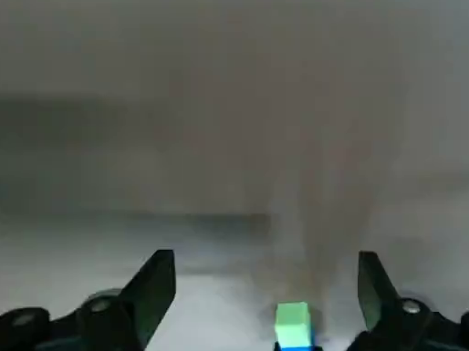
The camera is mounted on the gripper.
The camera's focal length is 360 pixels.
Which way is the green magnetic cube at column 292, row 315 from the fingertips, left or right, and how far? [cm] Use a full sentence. Taken left-right from the claw, the green magnetic cube at column 292, row 315 is located 1.1 cm right.
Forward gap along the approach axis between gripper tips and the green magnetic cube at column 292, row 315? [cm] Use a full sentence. Projected onto the approach axis, the distance from the fingertips to the green magnetic cube at column 292, row 315 comes to 3.1 cm.
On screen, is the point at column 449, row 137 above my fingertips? Yes.
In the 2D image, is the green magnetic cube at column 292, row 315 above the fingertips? No.
